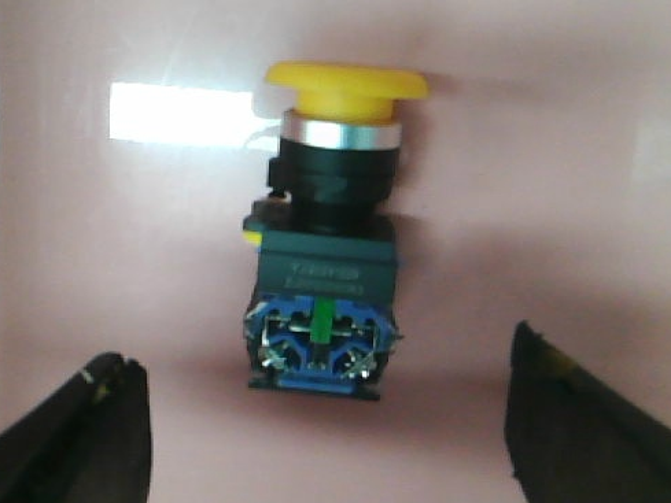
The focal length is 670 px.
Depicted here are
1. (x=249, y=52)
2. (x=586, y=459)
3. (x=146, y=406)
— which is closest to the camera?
(x=586, y=459)

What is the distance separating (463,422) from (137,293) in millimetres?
99

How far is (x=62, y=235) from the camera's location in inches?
7.23

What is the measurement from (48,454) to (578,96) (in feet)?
0.508

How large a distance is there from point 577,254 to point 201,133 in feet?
0.354

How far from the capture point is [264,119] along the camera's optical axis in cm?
18.0

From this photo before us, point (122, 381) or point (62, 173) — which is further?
point (62, 173)

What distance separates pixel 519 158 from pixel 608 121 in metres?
0.025

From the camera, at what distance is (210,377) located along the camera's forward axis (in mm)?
194

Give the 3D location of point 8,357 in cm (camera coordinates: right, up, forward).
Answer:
(-9.2, -3.0, 19.0)

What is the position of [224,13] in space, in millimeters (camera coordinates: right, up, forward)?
(-29, 63, 174)

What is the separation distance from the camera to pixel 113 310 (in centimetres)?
18.9

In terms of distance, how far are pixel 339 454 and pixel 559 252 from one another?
84 millimetres

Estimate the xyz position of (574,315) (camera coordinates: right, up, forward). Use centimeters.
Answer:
(6.6, -1.8, 19.3)

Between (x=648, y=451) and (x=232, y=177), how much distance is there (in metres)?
0.128

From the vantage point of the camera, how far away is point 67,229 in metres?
0.183

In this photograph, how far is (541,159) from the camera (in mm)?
184

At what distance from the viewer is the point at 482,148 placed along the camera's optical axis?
0.601 ft

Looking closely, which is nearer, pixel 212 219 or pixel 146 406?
pixel 146 406

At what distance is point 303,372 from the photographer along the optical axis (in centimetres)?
16.3

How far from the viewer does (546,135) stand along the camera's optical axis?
18.3 cm

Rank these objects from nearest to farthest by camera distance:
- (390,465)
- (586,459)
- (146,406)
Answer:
(586,459), (146,406), (390,465)

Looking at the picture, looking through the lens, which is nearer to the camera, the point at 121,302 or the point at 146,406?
the point at 146,406
